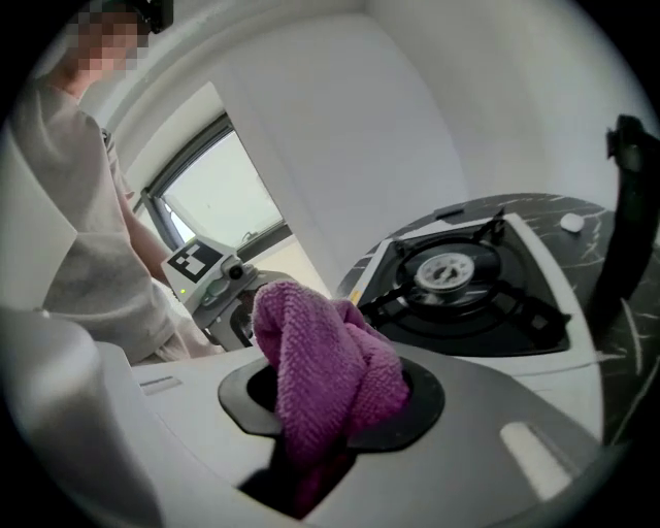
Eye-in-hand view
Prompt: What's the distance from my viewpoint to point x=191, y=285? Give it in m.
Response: About 0.132 m from the camera.

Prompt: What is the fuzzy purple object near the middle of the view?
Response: It is a soft, textured cloth.

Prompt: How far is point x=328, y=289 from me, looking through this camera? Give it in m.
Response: Close to 0.804 m.

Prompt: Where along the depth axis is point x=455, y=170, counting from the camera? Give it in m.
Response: 0.666 m from the camera.

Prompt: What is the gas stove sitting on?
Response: A black surface with white veins

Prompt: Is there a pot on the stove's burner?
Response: No, there is no pot on the burner.

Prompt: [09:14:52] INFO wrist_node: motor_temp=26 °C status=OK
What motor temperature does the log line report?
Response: 26 °C

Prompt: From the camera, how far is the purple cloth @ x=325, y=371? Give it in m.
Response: It's roughly 0.049 m from the lens.

